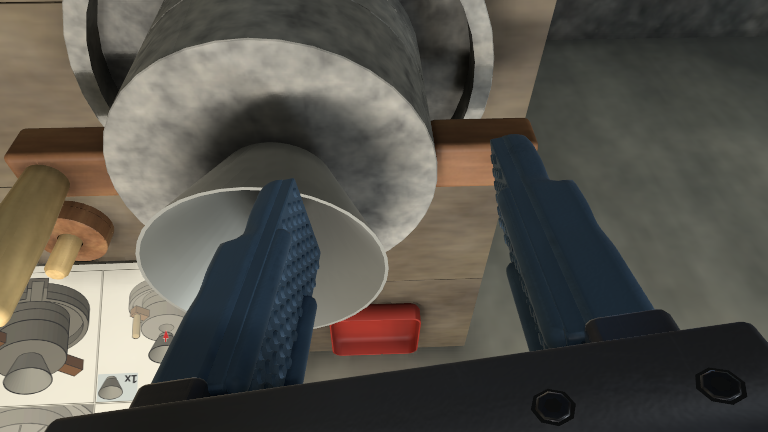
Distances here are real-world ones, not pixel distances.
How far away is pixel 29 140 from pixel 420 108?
0.675 feet

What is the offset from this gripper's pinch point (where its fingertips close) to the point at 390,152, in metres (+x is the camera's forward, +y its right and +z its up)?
(0.107, -0.001, 0.027)

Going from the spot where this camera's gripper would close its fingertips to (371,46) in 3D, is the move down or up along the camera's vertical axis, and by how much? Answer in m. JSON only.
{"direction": "up", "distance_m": 0.073}

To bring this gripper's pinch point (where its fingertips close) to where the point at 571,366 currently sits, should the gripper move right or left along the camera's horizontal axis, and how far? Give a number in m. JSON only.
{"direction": "right", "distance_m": 0.018}

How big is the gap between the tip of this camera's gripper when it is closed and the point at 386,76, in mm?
98

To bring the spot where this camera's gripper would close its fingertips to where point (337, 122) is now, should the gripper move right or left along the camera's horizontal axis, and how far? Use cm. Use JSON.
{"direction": "left", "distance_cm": 2.7}

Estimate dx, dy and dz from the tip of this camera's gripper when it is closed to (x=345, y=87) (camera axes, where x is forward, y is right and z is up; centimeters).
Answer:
(7.6, -2.2, 5.2)

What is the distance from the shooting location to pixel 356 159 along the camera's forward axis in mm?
262

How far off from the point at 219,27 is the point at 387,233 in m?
0.146

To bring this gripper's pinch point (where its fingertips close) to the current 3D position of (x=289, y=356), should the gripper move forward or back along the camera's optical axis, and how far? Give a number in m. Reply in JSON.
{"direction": "back", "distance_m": 0.034}

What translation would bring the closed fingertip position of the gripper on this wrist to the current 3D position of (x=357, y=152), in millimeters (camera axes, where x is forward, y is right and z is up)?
(106, -18, 27)

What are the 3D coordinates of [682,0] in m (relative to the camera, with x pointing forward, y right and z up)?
(1.221, 0.706, 0.509)

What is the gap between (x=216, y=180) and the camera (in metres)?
0.207

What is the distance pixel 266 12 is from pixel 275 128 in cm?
5.1

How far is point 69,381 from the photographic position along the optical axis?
515 millimetres

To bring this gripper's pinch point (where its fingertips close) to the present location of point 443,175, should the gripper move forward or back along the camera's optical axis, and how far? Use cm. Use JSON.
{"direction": "forward", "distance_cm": 13.3}

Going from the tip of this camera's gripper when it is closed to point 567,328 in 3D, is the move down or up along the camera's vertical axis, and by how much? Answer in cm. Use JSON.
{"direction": "down", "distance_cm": 2.2}

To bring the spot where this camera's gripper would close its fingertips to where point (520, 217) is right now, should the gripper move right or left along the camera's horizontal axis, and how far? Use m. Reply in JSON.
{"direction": "right", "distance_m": 0.024}

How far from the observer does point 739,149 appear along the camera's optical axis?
1.019 meters

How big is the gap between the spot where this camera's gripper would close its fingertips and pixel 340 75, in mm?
94
